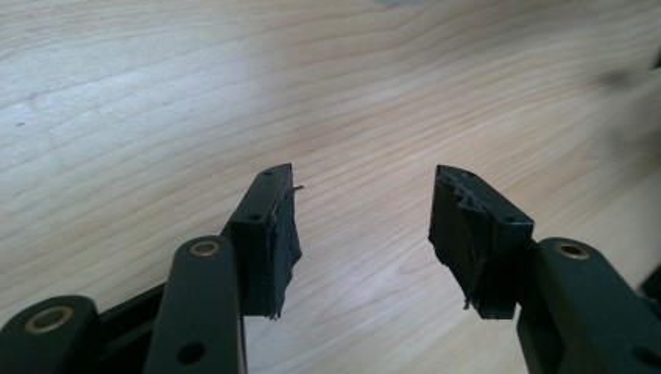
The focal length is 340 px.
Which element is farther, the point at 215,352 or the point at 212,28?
the point at 212,28

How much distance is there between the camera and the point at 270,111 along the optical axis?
0.142m

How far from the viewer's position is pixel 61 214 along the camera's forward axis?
111mm

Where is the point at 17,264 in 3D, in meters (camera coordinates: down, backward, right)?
(0.024, -0.106, -0.099)

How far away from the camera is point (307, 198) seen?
14.9 cm

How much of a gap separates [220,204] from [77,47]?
71 mm

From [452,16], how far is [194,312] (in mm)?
200

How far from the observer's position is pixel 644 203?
0.291 metres

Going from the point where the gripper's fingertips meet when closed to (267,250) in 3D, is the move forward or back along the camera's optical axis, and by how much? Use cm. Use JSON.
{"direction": "back", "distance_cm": 3.6}

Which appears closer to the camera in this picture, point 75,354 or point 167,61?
point 75,354

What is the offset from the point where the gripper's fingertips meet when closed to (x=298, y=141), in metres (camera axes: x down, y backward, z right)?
(-0.022, -0.036, -0.024)

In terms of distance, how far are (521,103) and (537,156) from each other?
1.46 inches

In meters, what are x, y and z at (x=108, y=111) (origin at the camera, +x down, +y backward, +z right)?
(-0.026, -0.116, -0.077)

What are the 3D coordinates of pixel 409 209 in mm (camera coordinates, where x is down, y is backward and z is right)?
(11, -175, 41)

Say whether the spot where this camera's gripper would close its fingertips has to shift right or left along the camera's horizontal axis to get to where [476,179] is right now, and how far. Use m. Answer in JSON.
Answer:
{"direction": "right", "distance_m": 0.030}

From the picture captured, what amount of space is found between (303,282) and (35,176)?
0.103 metres

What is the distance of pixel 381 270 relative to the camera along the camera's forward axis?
167 mm

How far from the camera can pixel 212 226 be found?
13.2 centimetres

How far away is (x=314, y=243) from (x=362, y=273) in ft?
0.098

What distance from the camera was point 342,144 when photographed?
15.7cm

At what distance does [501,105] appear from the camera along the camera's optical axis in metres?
0.207

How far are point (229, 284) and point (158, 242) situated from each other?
76 millimetres

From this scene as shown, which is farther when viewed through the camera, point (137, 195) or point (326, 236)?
point (326, 236)

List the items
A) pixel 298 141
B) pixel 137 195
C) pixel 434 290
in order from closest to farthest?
pixel 137 195 < pixel 298 141 < pixel 434 290

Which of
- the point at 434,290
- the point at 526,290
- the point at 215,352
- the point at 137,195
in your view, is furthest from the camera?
the point at 434,290

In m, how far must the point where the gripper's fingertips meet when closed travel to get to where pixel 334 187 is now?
0.045

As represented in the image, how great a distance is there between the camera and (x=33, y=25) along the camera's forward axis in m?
0.108
